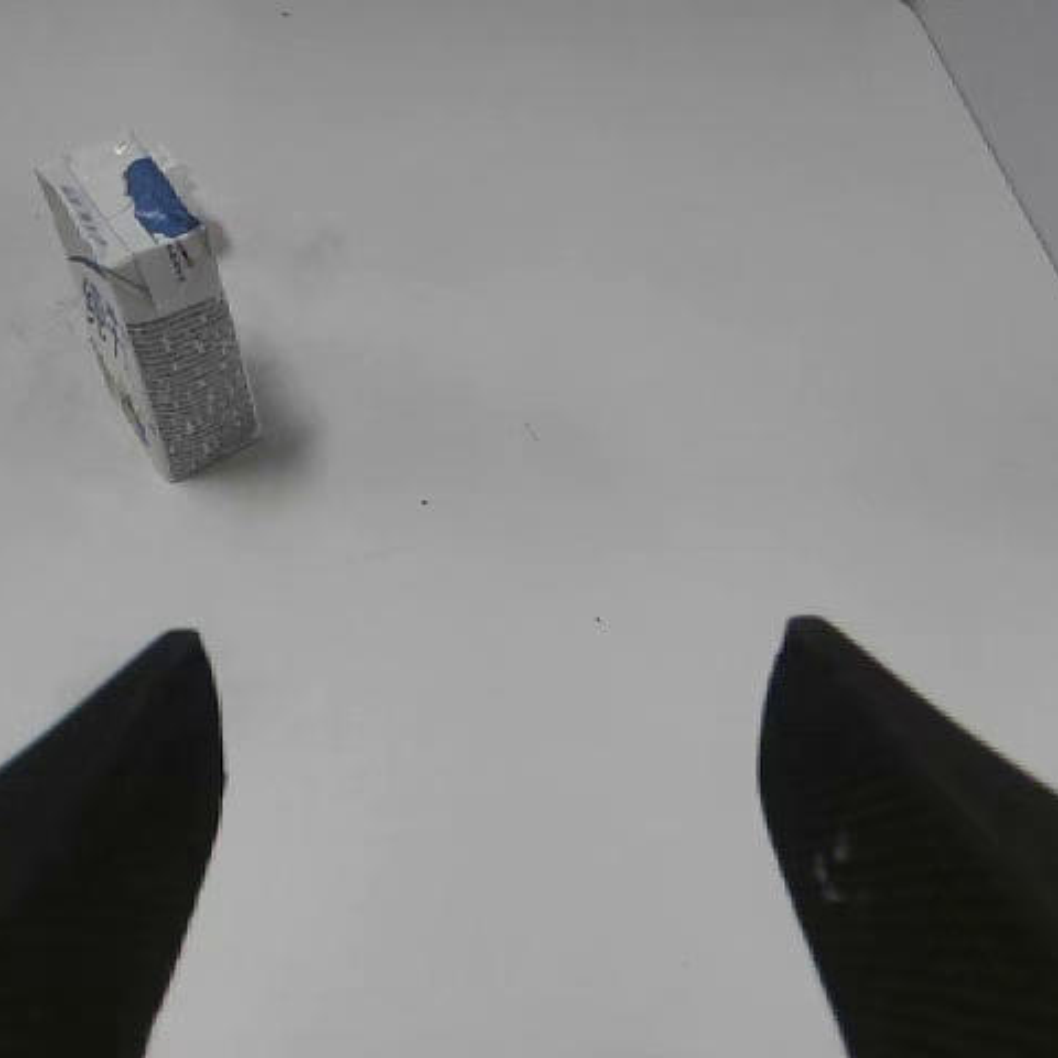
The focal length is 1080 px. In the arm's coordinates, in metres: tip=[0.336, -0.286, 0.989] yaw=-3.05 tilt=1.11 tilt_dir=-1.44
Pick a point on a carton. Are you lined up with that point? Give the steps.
Carton: pixel (153, 307)
Going straight down, the gripper lands: below the picture
Gap right in the picture ~ -0.115 m
Gap up in the picture ~ 0.205 m
Picture right, in the arm's axes = (cos(yaw), sin(yaw)) = (cos(-3.05), sin(-3.05)) = (-0.996, -0.091)
Picture up, in the arm's axes = (-sin(yaw), cos(yaw)) = (0.091, -0.996)
Move = gap right * picture right + gap up * picture up = -0.115 * (-0.996, -0.091) + 0.205 * (0.091, -0.996) = (0.133, -0.194) m
Target = tip + move = (0.336, -0.286) + (0.133, -0.194) = (0.469, -0.480) m
Distance to move = sqrt(0.133**2 + (-0.194)**2) = 0.235 m
Lined up (within 0.02 m)? 0.235 >= 0.02, so no
